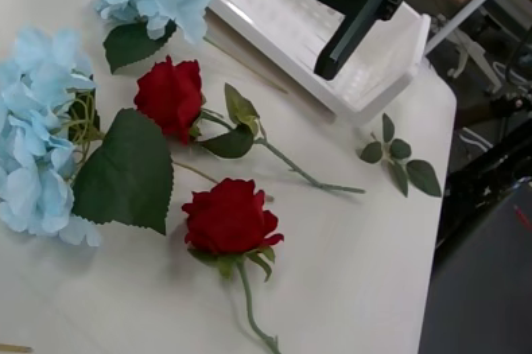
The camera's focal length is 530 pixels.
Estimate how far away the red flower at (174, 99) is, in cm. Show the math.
Actual size ≈ 6.3 cm
Edges: (137, 93), (201, 104)
Size in pixels = √((201 − 137)² + (104 − 93)²) = 65 px
Depth = focal length × actual size ÷ size in pixels = 530 × 6.3 ÷ 65 = 51.4 cm
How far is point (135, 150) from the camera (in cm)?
37.5
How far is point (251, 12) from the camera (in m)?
0.79
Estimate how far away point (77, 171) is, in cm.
39.4
